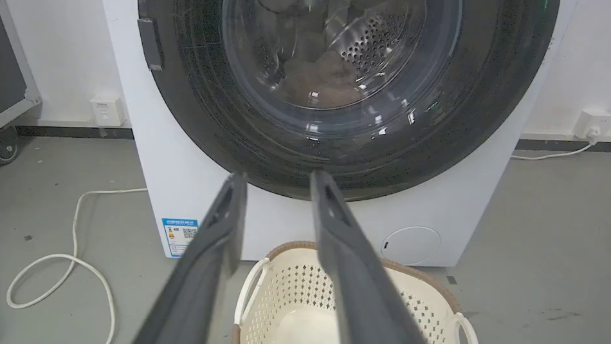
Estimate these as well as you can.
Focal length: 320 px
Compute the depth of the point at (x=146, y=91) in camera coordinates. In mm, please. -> 439
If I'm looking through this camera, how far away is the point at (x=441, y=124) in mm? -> 436
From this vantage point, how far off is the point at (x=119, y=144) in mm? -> 1073
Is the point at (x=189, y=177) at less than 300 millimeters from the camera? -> nope
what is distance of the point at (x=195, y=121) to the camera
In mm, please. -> 438
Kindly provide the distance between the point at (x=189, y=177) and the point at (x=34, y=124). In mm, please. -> 975
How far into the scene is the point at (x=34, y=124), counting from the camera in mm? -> 1062
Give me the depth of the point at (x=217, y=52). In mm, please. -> 416
